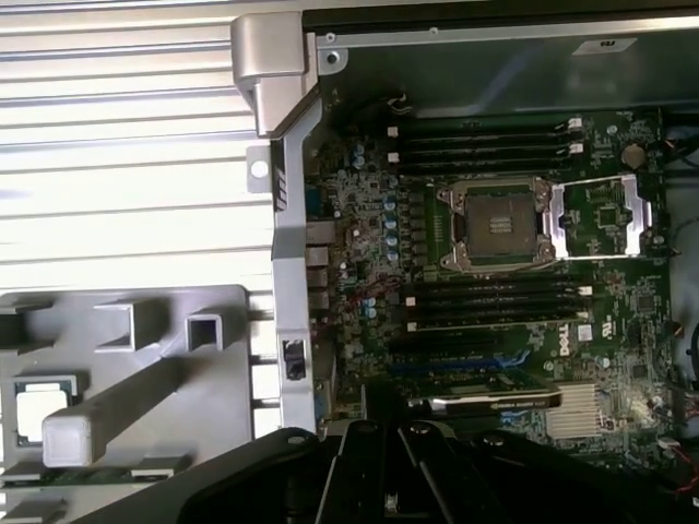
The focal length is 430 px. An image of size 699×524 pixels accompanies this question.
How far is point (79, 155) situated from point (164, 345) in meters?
0.183

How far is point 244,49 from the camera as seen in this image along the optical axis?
0.207m

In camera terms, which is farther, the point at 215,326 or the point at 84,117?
the point at 84,117

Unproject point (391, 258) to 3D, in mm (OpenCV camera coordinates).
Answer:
(33, -7, 349)

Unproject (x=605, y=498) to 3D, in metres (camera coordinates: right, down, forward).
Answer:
(0.050, 0.045, 0.083)

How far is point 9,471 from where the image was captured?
36.0 centimetres

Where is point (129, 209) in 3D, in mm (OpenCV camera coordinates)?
(-194, -51, 377)

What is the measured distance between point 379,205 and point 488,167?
96 mm

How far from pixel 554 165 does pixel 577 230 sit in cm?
5.8

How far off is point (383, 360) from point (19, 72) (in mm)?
404

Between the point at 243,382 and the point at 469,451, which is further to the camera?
the point at 243,382

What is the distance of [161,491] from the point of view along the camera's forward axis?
8.3 centimetres

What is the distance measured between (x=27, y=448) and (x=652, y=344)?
0.546 meters

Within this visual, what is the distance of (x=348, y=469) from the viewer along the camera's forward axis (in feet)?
0.302

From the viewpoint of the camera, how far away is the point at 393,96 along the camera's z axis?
0.307 metres

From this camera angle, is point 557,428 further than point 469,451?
Yes

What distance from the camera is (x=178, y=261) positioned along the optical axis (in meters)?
0.378

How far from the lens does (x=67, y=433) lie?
0.774 feet

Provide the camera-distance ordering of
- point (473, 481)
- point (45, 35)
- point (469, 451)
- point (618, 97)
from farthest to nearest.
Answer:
point (45, 35) → point (618, 97) → point (469, 451) → point (473, 481)

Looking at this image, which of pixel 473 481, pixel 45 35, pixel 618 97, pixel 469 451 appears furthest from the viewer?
pixel 45 35

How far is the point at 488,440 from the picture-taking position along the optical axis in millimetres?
111

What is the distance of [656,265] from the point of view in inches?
14.28

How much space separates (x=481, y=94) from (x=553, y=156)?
88 mm
